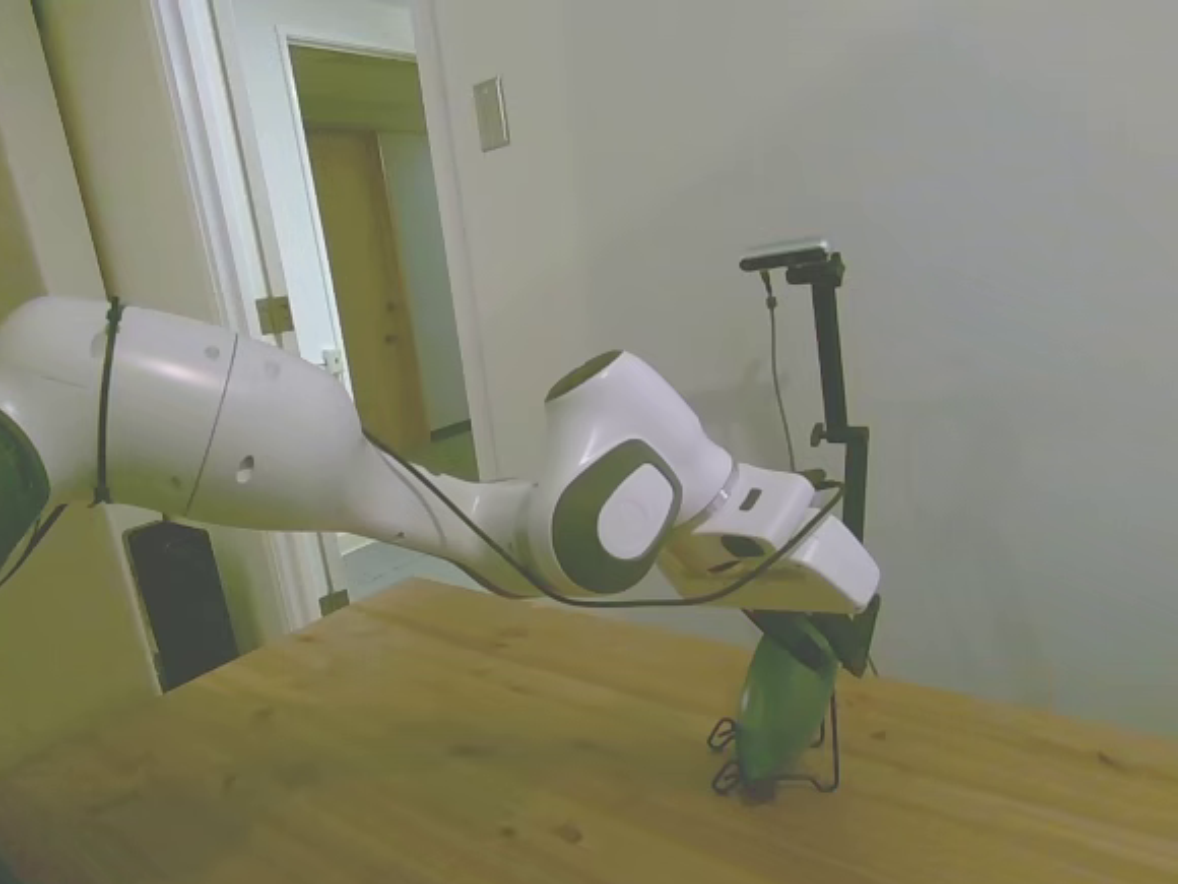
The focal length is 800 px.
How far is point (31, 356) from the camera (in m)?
0.384
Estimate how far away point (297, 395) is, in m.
0.436
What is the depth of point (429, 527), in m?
0.595
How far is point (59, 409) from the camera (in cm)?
38.7
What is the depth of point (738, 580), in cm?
64.6
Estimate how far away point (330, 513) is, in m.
0.480
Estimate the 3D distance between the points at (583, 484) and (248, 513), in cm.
20.9
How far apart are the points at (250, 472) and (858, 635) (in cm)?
48.6
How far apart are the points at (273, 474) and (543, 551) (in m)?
0.188
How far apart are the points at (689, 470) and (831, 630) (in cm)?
18.1
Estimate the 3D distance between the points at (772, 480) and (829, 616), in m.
0.126
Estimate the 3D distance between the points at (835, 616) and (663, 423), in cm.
21.5
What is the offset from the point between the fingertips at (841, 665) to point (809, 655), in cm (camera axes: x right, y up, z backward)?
-2.3, 0.6, -1.5
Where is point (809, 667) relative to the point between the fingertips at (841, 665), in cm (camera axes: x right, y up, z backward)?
-2.2, -0.5, -1.6
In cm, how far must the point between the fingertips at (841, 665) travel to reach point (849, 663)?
3.7
